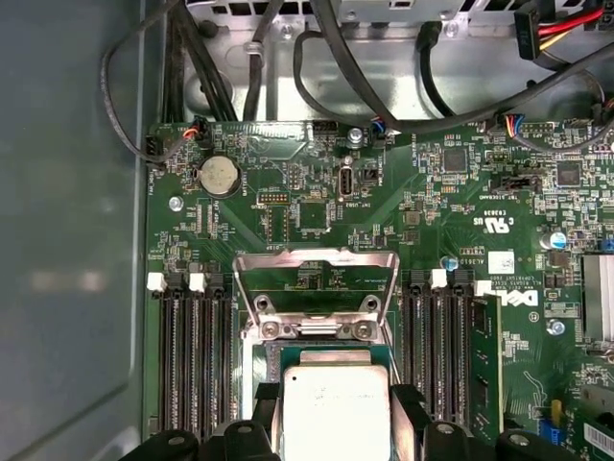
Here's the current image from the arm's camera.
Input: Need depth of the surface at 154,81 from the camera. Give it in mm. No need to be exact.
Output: 213
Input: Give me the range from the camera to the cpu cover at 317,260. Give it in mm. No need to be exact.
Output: 195
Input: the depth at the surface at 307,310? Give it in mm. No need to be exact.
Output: 195
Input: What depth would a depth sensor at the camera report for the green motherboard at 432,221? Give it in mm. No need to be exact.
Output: 196
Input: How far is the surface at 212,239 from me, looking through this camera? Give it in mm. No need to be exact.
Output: 199
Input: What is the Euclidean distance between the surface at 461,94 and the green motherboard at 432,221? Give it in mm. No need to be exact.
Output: 77
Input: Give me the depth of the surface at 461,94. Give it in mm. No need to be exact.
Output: 213
